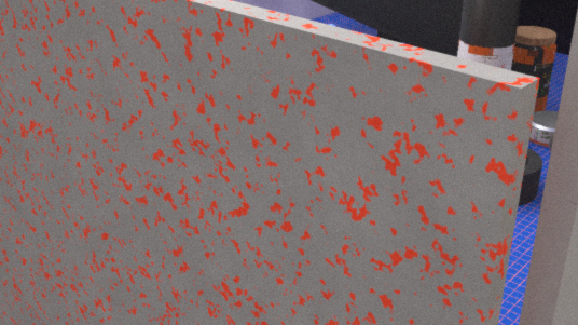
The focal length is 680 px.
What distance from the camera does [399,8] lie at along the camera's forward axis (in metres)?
1.33

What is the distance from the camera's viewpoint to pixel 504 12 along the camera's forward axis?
100.9 centimetres

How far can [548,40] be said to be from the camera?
111.3 cm

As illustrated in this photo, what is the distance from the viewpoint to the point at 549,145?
1020 mm

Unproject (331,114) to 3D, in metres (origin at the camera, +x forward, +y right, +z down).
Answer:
(0.399, 0.025, -0.028)

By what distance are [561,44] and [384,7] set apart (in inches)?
17.87

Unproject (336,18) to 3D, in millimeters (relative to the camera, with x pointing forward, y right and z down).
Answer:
(1775, 125, -371)

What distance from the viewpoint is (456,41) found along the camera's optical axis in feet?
3.92

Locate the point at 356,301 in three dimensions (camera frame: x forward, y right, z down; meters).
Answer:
(0.439, 0.044, 0.090)

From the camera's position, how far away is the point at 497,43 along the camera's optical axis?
1.03 meters

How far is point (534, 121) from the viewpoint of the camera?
1081mm

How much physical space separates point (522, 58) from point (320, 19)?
732 millimetres

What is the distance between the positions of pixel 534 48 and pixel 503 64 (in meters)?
0.11

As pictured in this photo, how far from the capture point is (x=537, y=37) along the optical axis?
3.646 feet

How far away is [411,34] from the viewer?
1.31 m
